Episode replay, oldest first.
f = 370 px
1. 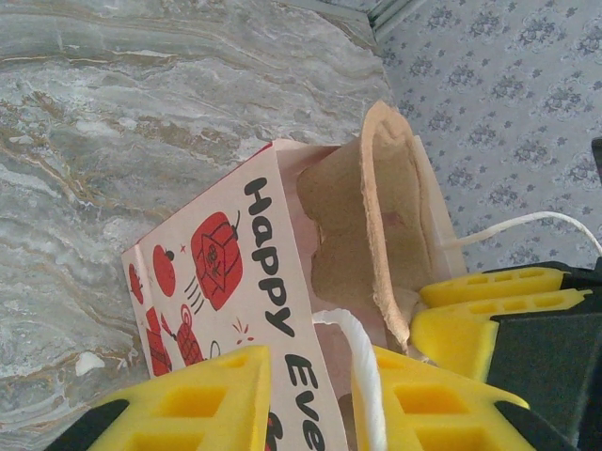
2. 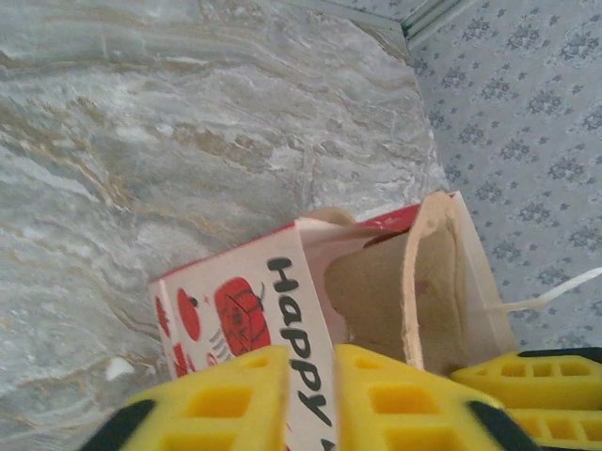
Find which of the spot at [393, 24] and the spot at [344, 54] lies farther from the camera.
the spot at [393, 24]

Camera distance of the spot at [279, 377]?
0.073 metres

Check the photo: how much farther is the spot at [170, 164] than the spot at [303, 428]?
0.205 metres

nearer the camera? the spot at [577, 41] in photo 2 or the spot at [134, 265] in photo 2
the spot at [134, 265] in photo 2

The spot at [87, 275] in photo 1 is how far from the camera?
0.329 metres

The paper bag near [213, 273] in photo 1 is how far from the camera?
0.215 metres

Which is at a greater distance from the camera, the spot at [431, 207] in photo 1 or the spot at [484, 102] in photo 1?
the spot at [484, 102] in photo 1

